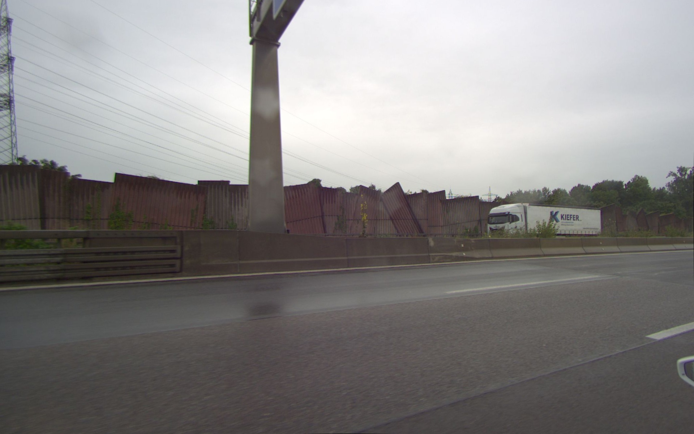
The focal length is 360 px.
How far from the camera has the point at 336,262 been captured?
37.8 feet

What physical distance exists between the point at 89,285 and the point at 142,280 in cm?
107

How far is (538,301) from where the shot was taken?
264 inches

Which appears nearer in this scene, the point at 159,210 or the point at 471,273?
the point at 471,273

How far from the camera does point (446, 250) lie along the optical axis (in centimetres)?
1409

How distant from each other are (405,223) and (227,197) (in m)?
19.0

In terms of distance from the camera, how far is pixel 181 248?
30.6 ft

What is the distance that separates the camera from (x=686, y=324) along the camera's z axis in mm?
5437

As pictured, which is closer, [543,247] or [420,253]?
[420,253]

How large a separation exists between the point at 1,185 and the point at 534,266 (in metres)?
31.9

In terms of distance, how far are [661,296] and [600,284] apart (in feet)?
4.32

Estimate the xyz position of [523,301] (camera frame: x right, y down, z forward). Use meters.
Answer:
(3.31, 1.49, 6.78)

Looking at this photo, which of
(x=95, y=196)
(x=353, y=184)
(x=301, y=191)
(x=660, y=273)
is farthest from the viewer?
(x=353, y=184)

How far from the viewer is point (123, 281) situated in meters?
8.64

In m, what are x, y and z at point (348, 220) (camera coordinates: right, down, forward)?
(-0.11, 0.03, 36.29)

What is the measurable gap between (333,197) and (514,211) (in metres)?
17.8

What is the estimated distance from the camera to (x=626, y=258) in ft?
49.2

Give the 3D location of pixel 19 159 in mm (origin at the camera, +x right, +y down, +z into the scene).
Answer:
(-26673, -4681, 28773)

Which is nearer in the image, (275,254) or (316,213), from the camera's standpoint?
(275,254)

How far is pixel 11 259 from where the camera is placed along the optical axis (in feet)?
25.4

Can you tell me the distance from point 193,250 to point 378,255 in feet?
19.5

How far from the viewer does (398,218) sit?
39120 mm

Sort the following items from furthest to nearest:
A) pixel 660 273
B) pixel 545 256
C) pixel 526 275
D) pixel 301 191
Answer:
pixel 301 191
pixel 545 256
pixel 660 273
pixel 526 275
